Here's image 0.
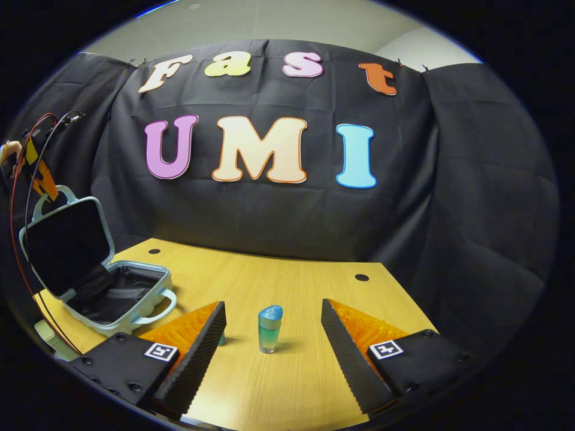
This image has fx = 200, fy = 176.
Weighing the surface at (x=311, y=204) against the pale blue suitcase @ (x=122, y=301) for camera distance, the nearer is the pale blue suitcase @ (x=122, y=301).
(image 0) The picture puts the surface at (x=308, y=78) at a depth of 685mm.
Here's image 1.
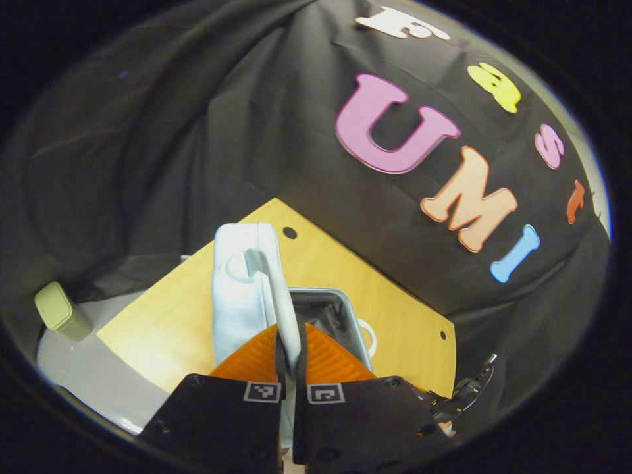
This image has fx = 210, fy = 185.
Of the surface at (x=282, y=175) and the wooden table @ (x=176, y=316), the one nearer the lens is the wooden table @ (x=176, y=316).
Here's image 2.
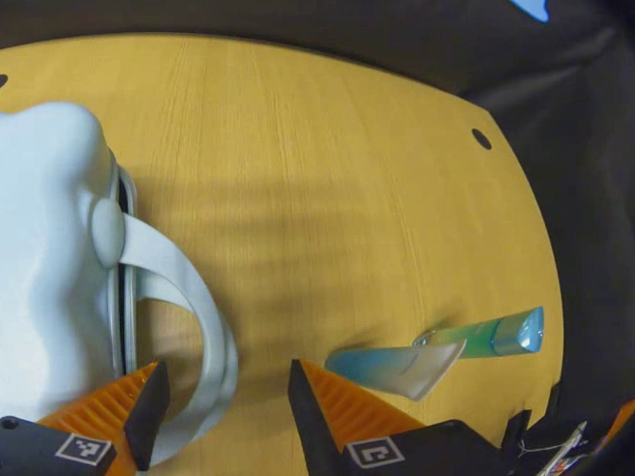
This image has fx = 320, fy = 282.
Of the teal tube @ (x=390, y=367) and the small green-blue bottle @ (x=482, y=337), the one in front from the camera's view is the teal tube.
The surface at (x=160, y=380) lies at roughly 113mm from the camera.
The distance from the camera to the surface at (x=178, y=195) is 271mm.
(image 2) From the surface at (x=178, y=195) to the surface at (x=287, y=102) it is 214mm.
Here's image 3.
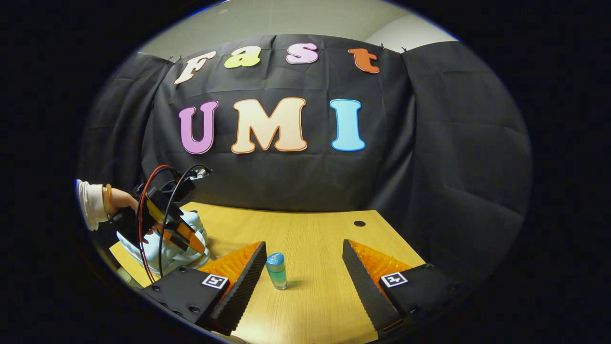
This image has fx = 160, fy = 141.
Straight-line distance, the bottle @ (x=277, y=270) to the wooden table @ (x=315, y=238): 314mm.
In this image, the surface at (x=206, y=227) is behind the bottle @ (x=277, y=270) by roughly 295mm.
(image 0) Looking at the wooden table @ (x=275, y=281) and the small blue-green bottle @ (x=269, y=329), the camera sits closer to the small blue-green bottle.
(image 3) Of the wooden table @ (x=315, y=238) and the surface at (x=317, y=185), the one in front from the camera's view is the wooden table @ (x=315, y=238).
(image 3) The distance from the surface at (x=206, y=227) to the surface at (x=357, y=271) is 680mm.
